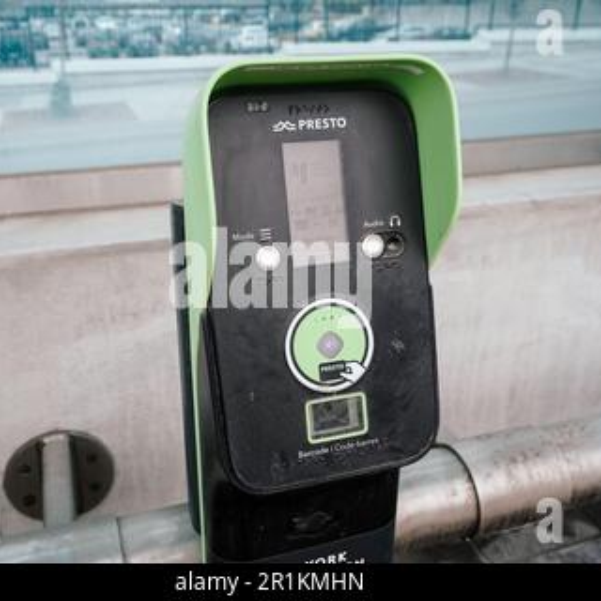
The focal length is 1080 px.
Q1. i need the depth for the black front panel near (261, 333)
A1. 83.5cm, roughly.

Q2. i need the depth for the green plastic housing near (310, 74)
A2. 82.1cm, roughly.

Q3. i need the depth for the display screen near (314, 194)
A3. 84.2cm, roughly.

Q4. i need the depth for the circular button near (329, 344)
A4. 84.7cm, roughly.

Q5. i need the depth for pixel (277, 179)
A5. 83.3cm, roughly.

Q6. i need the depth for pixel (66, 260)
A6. 126.5cm, roughly.

